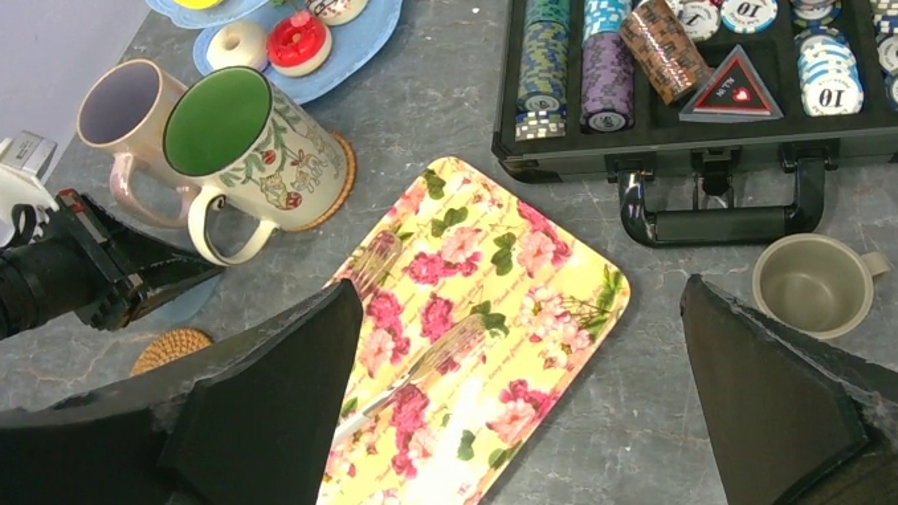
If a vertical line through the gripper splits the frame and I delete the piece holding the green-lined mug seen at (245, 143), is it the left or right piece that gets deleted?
left

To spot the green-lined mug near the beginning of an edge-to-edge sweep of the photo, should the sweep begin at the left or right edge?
left

